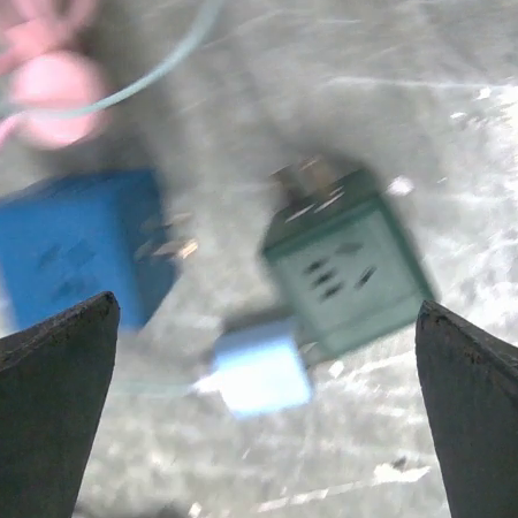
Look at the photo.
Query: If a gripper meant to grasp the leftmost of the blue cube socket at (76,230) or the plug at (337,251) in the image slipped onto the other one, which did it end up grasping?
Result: the plug
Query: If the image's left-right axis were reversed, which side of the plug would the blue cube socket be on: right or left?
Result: right
